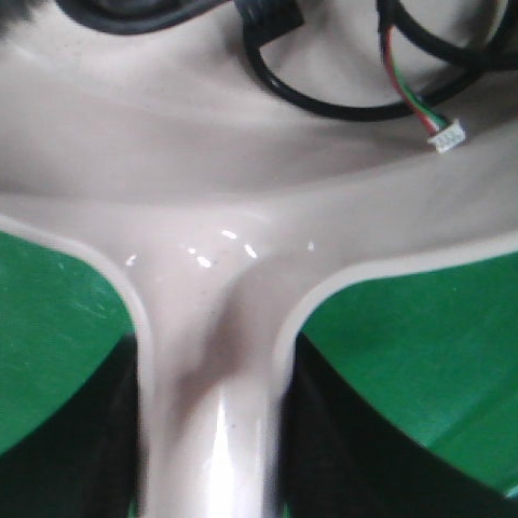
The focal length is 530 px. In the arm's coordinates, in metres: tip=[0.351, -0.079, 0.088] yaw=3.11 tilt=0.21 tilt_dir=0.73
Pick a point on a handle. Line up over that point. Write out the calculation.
Handle: pixel (214, 410)
Where the gripper would land: (215, 367)
Gap right in the picture ≈ 0.003 m
Gap up in the picture ≈ 0.012 m (as if seen from straight overhead; perspective puts the point's pixel below the landing spot)
Picture right, in the arm's axes = (cos(yaw), sin(yaw)) = (cos(3.11), sin(3.11)) = (-1.000, 0.032)
Picture up, in the arm's axes = (-sin(yaw), cos(yaw)) = (-0.032, -1.000)
Move = gap right * picture right + gap up * picture up = 0.003 * (-1.000, 0.032) + 0.012 * (-0.032, -1.000) = (-0.003, -0.012) m
Goal = tip + move = (0.351, -0.079) + (-0.003, -0.012) = (0.348, -0.091) m
Distance to move = sqrt((-0.003)^2 + (-0.012)^2) = 0.012 m
Already lined up (within 0.02 m)? 0.012 < 0.02, so yes
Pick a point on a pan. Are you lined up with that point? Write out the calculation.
Pan: pixel (153, 141)
Where the gripper would land: (215, 367)
Gap right in the picture ≈ -0.023 m
Gap up in the picture ≈ 0.037 m
Picture right, in the arm's axes = (cos(yaw), sin(yaw)) = (cos(3.11), sin(3.11)) = (-1.000, 0.032)
Picture up, in the arm's axes = (-sin(yaw), cos(yaw)) = (-0.032, -1.000)
Move = gap right * picture right + gap up * picture up = -0.023 * (-1.000, 0.032) + 0.037 * (-0.032, -1.000) = (0.022, -0.038) m
Goal = tip + move = (0.351, -0.079) + (0.022, -0.038) = (0.373, -0.117) m
Distance to move = sqrt(0.022^2 + (-0.038)^2) = 0.044 m
Lined up (within 0.02 m)? 0.044 >= 0.02, so no
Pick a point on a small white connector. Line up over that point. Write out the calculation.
Small white connector: pixel (446, 136)
Where the gripper would land: (215, 367)
Gap right in the picture ≈ 0.046 m
Gap up in the picture ≈ 0.047 m
Picture right, in the arm's axes = (cos(yaw), sin(yaw)) = (cos(3.11), sin(3.11)) = (-1.000, 0.032)
Picture up, in the arm's axes = (-sin(yaw), cos(yaw)) = (-0.032, -1.000)
Move = gap right * picture right + gap up * picture up = 0.046 * (-1.000, 0.032) + 0.047 * (-0.032, -1.000) = (-0.048, -0.046) m
Goal = tip + move = (0.351, -0.079) + (-0.048, -0.046) = (0.303, -0.125) m
Distance to move = sqrt((-0.048)^2 + (-0.046)^2) = 0.066 m
Already lined up (within 0.02 m)? 0.066 >= 0.02, so no
